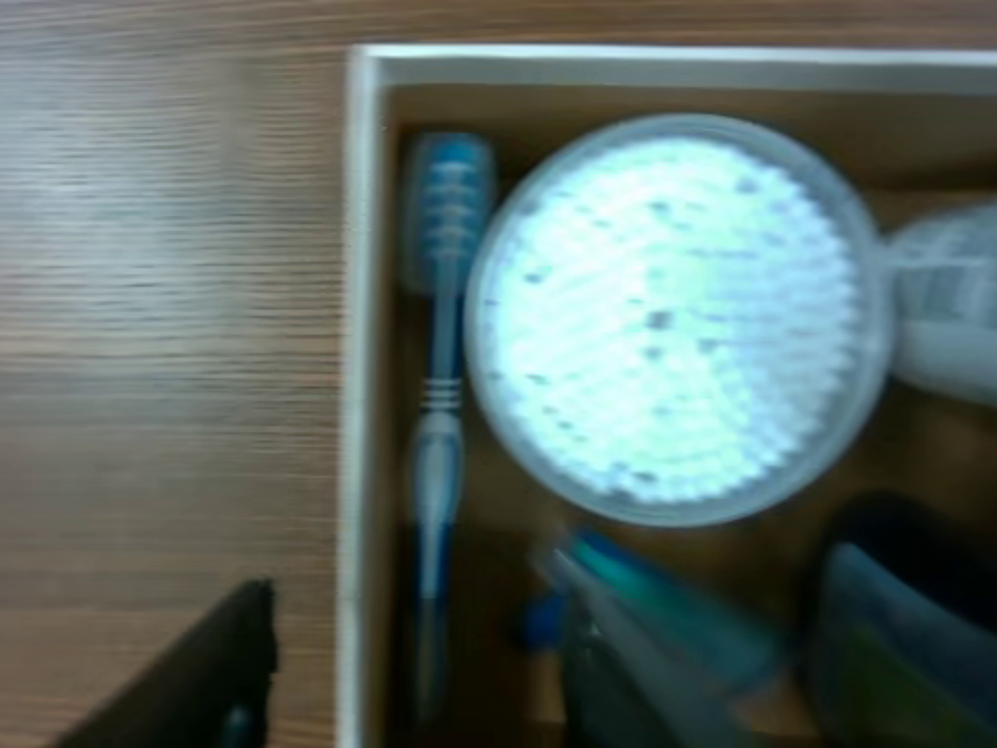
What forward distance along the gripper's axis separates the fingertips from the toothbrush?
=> 8.4 centimeters
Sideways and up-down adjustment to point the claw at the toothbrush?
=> right: 0.7 centimeters, up: 4.3 centimeters
